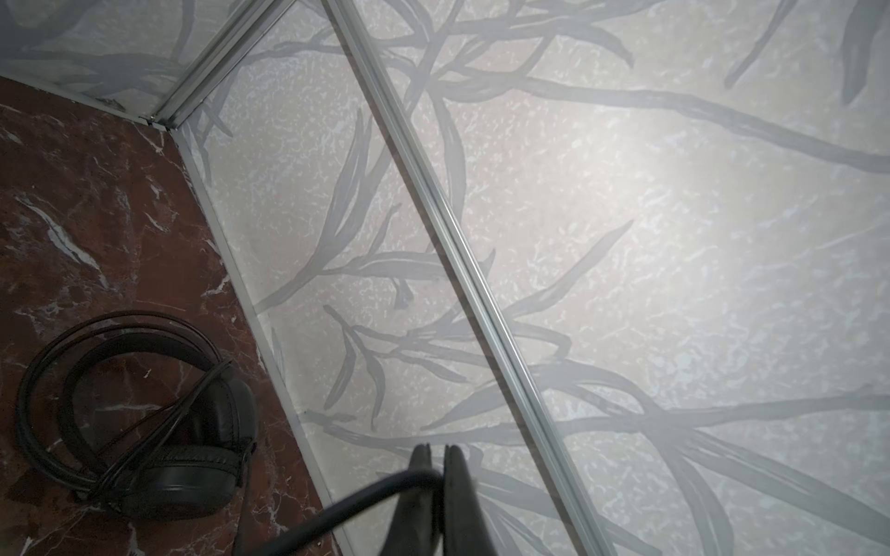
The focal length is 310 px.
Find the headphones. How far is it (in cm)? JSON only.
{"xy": [177, 476], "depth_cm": 30.3}
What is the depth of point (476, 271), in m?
0.423
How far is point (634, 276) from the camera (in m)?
0.393
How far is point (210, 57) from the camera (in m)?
0.548
